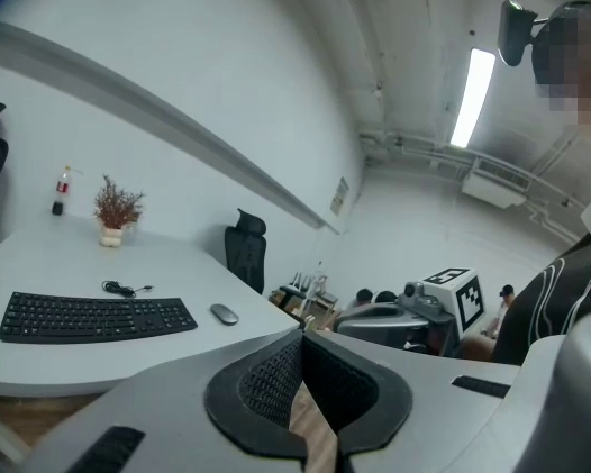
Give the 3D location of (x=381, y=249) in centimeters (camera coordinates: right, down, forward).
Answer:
(144.6, 21.4, 266.8)

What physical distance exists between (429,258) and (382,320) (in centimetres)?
289.6

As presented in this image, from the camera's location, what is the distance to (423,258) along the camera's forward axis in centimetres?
229.3

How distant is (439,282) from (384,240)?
2.85 metres

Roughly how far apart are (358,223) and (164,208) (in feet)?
9.43

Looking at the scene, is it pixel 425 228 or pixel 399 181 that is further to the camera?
pixel 399 181

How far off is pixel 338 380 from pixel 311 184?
1951 millimetres

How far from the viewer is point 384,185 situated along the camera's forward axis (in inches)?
115.25

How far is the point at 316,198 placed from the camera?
2.05m

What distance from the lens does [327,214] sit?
2.41 meters

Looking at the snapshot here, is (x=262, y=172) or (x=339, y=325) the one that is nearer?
(x=339, y=325)

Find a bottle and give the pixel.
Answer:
(60,192)

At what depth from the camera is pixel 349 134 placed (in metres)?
2.22

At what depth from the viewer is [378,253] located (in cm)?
268.3

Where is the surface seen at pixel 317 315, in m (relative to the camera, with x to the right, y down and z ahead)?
(0.333, 1.192, 2.398)

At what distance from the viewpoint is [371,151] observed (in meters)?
2.76

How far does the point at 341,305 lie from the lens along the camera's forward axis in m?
2.73

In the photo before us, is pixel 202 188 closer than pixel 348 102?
Yes
